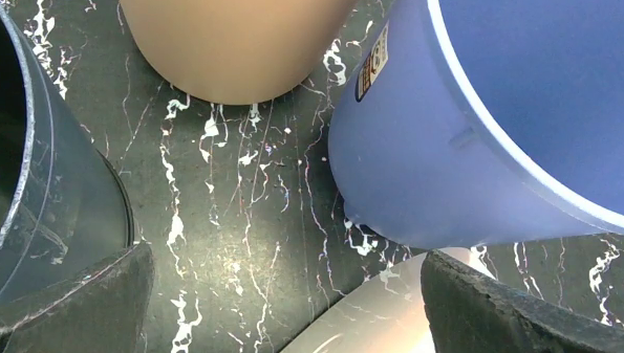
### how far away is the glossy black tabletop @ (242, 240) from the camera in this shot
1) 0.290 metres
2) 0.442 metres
2

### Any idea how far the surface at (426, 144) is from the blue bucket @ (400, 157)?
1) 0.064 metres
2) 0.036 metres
2

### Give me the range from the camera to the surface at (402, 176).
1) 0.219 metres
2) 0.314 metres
2

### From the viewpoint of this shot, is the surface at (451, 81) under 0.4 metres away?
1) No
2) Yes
2

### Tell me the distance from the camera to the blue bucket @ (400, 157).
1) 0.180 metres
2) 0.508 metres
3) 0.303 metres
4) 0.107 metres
3

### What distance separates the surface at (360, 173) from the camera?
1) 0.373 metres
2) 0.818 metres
1

